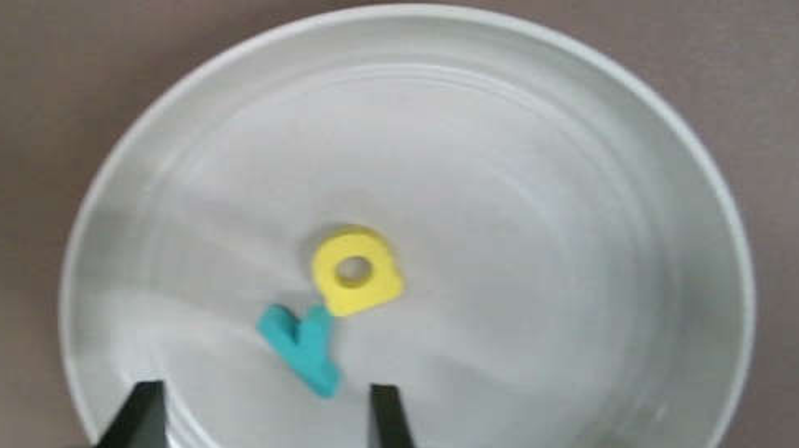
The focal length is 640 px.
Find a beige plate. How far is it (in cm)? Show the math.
Position in the image: (572, 201)
Edge pixels: (62, 337), (744, 233)
Apparent size = √((744 - 62)² + (337 - 233)²) = 690 px
True size ≈ 19.2 cm
Depth = focal length × true size / apparent size = 640 × 19.2 / 690 = 17.8 cm
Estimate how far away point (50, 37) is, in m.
0.189
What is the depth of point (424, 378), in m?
0.211
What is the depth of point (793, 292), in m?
0.200
